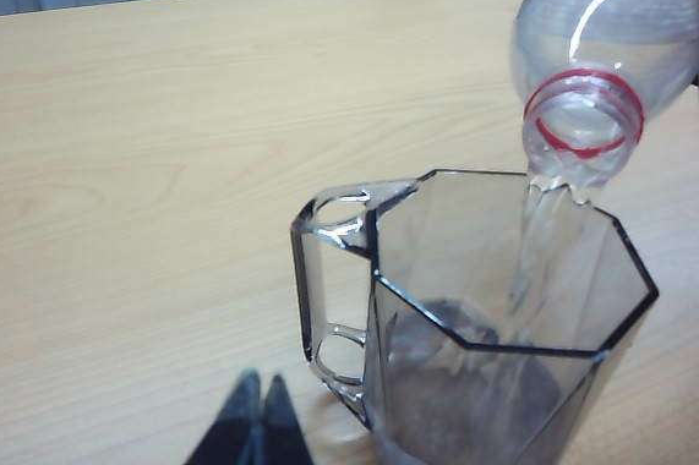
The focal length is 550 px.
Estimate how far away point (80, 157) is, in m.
0.387
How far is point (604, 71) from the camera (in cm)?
17.0
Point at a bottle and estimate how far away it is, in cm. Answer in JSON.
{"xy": [605, 45], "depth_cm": 17.3}
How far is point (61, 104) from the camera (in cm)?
45.2
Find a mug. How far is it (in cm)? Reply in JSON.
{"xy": [512, 290], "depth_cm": 21.4}
